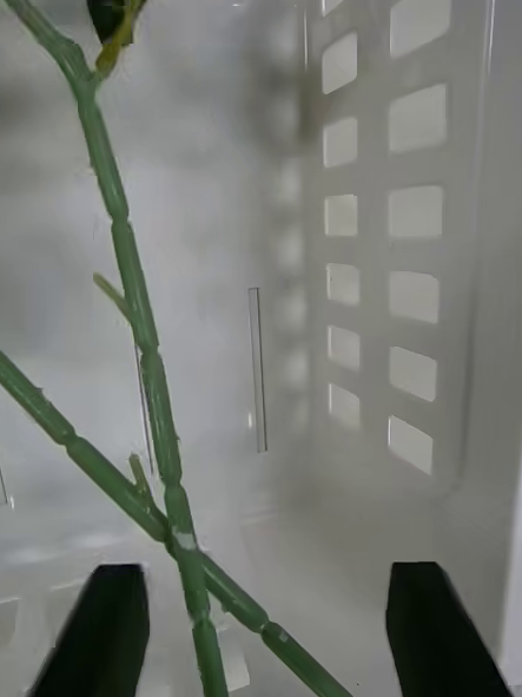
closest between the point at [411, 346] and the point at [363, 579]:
The point at [411, 346]
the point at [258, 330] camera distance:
7.6 inches
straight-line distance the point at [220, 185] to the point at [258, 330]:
2.3 inches
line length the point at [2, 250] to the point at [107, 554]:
5.1 inches
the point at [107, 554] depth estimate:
7.6 inches
